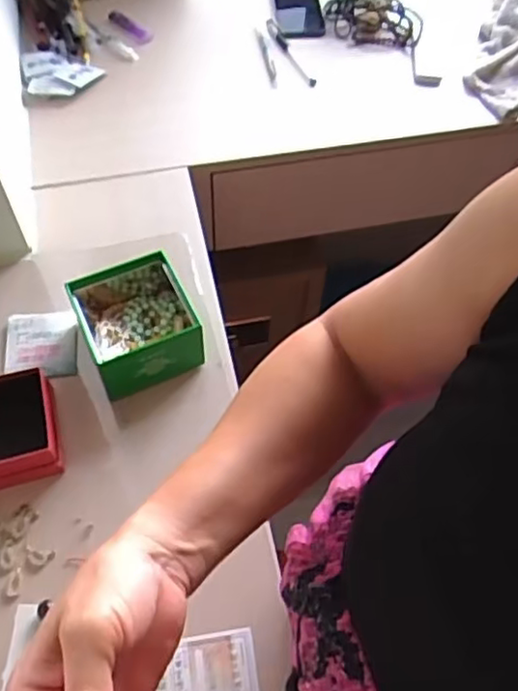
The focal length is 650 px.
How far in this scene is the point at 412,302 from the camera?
34.4 cm

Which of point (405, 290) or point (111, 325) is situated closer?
point (405, 290)

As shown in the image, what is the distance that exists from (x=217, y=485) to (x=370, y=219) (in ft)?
2.28

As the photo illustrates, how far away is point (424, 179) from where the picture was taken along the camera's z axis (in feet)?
3.05

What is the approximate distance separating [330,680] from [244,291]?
0.84 m

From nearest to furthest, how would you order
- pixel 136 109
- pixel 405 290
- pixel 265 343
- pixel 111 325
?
pixel 405 290
pixel 111 325
pixel 136 109
pixel 265 343

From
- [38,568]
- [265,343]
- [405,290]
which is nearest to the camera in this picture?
[405,290]

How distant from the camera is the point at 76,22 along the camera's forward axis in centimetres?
92.3

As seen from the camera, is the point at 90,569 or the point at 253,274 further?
the point at 253,274

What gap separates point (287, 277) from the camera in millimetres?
1165

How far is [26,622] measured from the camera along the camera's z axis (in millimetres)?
541

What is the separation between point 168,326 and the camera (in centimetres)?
65.9

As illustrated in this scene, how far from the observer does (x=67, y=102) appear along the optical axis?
85.0 centimetres

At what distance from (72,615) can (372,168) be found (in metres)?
0.73

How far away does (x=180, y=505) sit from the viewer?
1.197 ft

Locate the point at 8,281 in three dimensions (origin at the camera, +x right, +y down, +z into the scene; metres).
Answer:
(-0.287, -0.073, 0.741)

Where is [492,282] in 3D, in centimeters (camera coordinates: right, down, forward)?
(10.2, -2.8, 28.4)

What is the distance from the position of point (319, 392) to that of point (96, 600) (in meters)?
0.18

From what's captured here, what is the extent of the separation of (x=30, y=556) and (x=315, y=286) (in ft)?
2.54

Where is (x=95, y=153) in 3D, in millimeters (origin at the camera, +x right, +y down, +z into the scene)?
(-214, -252, 838)

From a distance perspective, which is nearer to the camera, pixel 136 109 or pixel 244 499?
pixel 244 499

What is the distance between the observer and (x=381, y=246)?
1.15 metres

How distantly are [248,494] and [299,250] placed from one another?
2.536 feet
